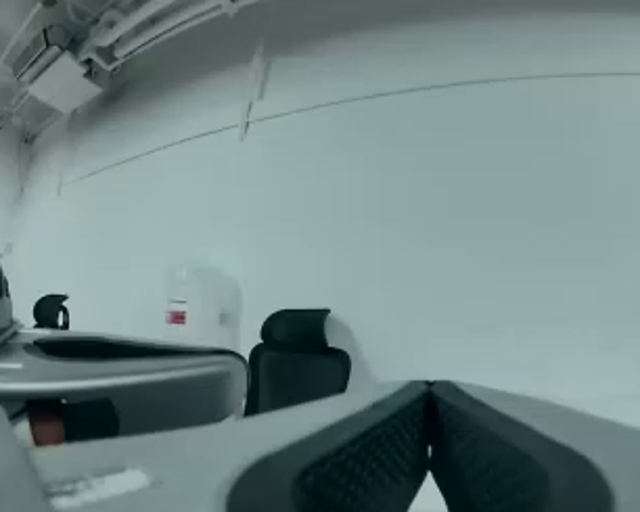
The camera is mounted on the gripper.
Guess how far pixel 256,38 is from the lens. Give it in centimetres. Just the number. 192.8
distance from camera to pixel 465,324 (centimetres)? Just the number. 103.8
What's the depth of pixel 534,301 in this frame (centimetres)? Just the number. 92.6
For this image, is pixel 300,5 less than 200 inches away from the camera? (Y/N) Y
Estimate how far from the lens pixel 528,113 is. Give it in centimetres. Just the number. 101.8
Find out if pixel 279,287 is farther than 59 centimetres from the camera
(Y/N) Y
